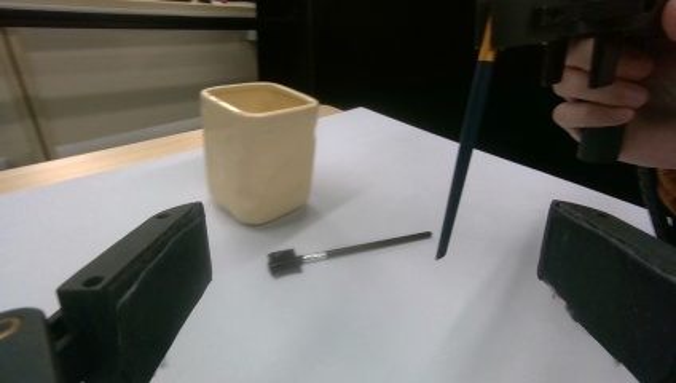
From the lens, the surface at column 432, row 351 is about 9 inches away.
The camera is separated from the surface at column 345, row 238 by 13 inches.
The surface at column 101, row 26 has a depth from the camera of 36 inches.
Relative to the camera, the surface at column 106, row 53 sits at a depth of 50 inches.
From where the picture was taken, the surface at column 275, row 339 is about 9 inches away.
